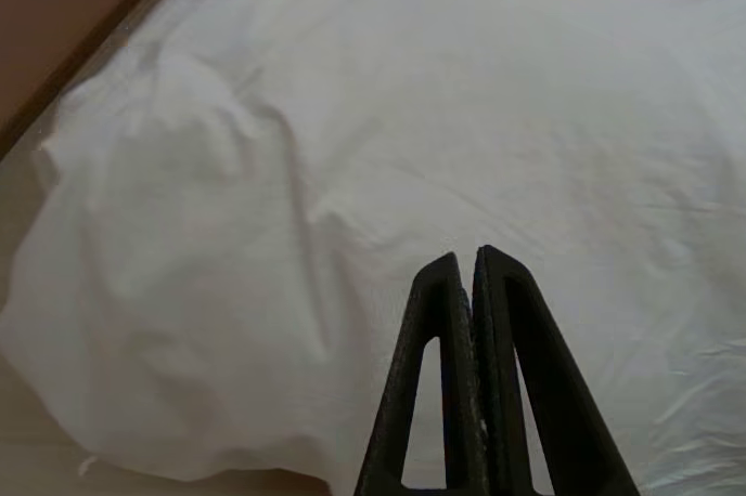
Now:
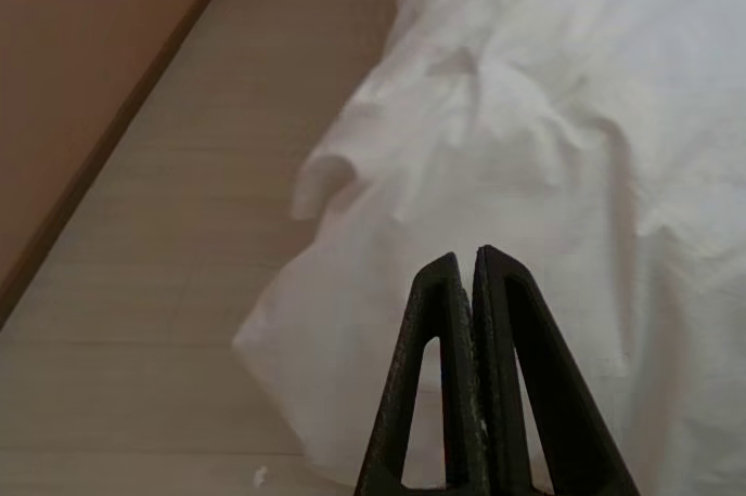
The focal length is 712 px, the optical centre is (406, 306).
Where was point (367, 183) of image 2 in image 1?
[61, 174]
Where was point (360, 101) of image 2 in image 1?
[74, 95]
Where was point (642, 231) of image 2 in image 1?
[312, 218]
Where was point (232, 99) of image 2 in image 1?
hidden
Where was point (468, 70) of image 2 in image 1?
[154, 64]
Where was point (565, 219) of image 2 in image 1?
[245, 207]
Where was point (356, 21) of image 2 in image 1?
hidden
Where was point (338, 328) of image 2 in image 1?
[66, 317]
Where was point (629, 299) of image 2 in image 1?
[316, 286]
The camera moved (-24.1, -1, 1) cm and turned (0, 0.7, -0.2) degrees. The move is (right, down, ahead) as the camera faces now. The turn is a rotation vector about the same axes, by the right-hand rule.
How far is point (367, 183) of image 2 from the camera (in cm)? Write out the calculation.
In image 1: (61, 174)
Lens distortion: small
With the camera's turn undone = (61, 174) rotated by (0, -0.7, 0.2) degrees = (51, 172)
Parallax in x = 51 - 367 = -316 px
Pixels from centre = 51 - 406 = -355 px
Depth = (focal length * move right - pixels from centre * move ahead) / parallax = (712 * (-24.1) - (-355) * 1) / (-316) = (-17159.2 - (-355)) / (-316) = -16804.2 / (-316) = 53.2 cm
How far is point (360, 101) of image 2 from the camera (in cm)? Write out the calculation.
In image 1: (74, 95)
Lens distortion: small
With the camera's turn undone = (74, 95) rotated by (0, -0.7, 0.2) degrees = (64, 93)
Parallax in x = 64 - 360 = -296 px
Pixels from centre = 64 - 406 = -342 px
Depth = (focal length * move right - pixels from centre * move ahead) / parallax = (712 * (-24.1) - (-342) * 1) / (-296) = (-17159.2 - (-342)) / (-296) = -16817.2 / (-296) = 56.8 cm
